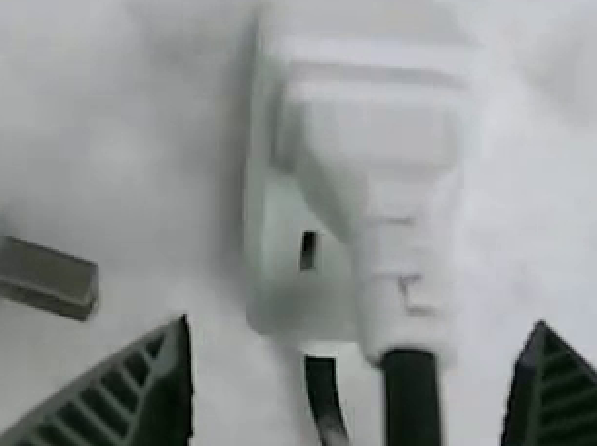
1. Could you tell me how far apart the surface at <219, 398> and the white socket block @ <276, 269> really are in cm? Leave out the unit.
4.5
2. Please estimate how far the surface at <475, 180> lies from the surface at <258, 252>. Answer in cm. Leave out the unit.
3.7
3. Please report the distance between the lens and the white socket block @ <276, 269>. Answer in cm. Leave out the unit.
13.2
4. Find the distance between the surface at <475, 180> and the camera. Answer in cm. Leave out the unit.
14.3
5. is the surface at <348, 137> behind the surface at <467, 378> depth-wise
no
